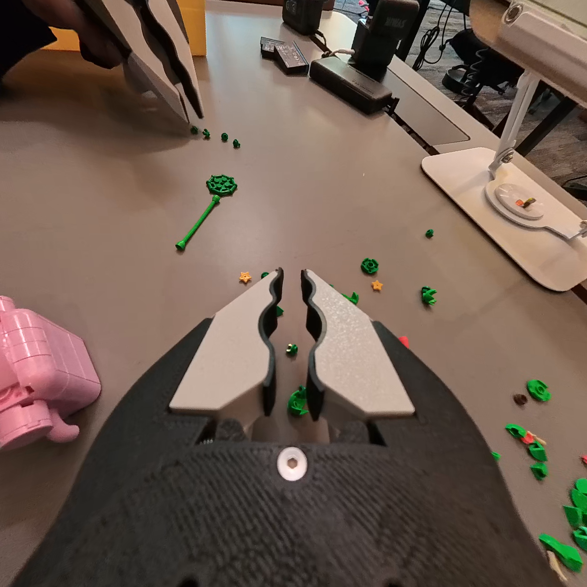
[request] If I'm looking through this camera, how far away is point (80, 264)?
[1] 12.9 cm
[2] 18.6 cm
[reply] 2
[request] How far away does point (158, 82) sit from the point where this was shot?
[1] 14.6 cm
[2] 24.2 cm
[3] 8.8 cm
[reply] 2
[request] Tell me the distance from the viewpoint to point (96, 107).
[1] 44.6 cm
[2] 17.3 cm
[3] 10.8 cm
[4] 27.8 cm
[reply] 4
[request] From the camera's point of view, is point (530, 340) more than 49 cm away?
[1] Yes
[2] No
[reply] 2
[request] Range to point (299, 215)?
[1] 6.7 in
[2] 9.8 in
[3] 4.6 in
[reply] 2
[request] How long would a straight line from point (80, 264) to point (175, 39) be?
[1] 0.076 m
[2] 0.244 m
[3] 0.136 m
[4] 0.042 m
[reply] 2
